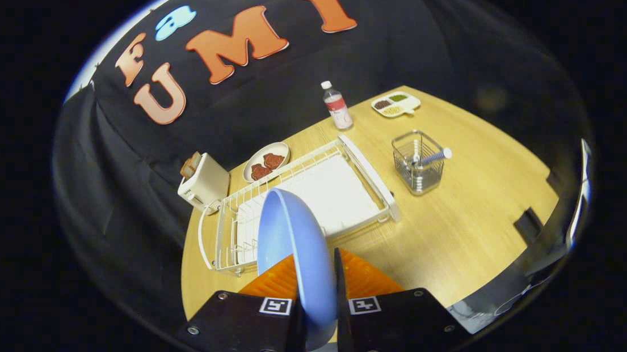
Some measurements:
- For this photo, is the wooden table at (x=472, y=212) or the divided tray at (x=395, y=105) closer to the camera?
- The wooden table
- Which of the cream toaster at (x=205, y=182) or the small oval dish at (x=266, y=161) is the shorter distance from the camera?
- The cream toaster
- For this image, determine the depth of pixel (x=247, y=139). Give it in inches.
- 32 inches
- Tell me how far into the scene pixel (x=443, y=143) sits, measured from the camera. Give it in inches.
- 15 inches
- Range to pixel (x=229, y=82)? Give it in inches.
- 24 inches
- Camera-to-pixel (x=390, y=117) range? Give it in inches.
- 22 inches
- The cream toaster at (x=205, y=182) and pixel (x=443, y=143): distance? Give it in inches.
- 28 inches
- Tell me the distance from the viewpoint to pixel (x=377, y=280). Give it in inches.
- 3 inches
